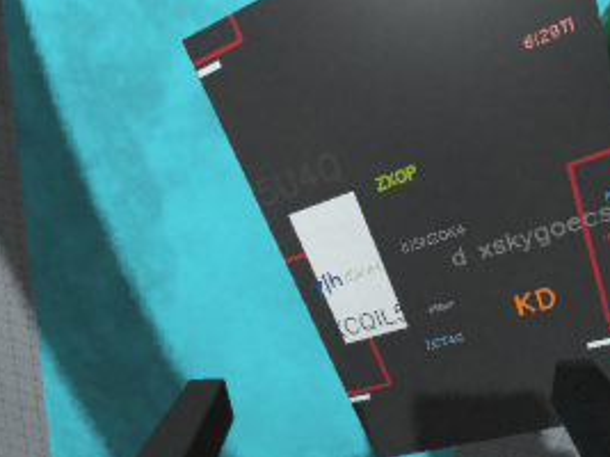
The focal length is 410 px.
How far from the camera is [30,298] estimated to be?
329 millimetres

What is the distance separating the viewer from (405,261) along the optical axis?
0.188 metres

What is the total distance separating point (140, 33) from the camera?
24.3 cm

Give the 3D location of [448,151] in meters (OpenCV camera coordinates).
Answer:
(0.065, -0.033, 0.169)

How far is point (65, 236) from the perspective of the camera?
0.300 m

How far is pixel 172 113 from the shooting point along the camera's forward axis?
0.816 ft

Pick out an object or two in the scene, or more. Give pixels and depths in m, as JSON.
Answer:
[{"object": "book", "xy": [451, 165], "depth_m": 0.170}]

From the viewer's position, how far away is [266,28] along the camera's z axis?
0.605 feet

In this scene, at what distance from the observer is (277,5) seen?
0.180m

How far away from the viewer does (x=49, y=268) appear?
1.025 ft
